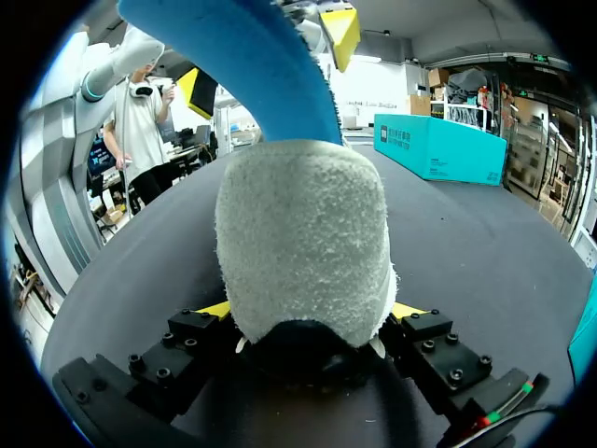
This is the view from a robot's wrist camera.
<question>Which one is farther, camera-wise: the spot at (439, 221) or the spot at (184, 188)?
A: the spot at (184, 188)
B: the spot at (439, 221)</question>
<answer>A</answer>
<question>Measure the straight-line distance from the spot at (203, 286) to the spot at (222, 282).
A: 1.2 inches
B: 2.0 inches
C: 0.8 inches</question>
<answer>C</answer>
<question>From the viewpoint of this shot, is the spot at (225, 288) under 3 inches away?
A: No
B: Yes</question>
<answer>A</answer>
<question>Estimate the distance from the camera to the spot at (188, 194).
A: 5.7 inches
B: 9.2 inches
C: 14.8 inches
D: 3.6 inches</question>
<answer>C</answer>
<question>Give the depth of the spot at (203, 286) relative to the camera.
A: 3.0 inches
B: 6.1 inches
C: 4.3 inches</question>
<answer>B</answer>
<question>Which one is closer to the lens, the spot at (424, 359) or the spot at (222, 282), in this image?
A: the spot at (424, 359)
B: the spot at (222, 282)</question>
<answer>A</answer>
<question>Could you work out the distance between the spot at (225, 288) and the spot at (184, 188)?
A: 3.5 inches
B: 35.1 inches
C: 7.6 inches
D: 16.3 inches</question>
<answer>D</answer>
